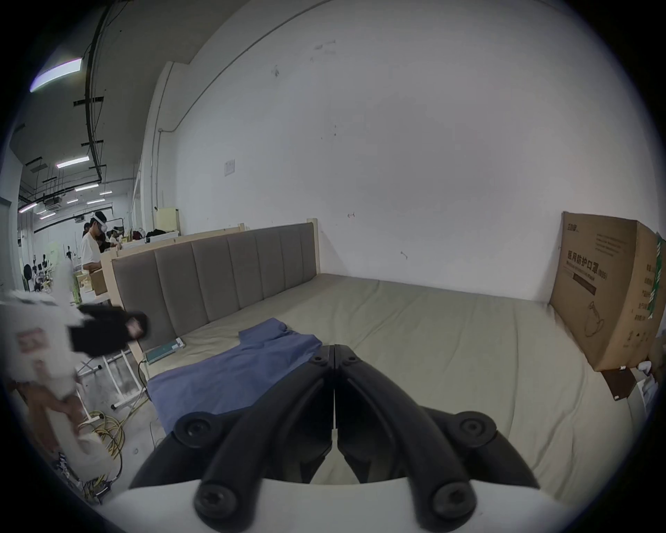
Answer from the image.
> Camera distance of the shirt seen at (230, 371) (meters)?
0.45 m.
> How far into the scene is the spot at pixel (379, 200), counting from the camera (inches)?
42 in.
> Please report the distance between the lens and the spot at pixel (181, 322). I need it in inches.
24 in.
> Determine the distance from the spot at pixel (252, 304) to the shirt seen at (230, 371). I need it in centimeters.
48 cm.
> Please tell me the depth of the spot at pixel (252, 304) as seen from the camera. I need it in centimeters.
90 cm.
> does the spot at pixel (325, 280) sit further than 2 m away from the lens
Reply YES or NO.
NO.
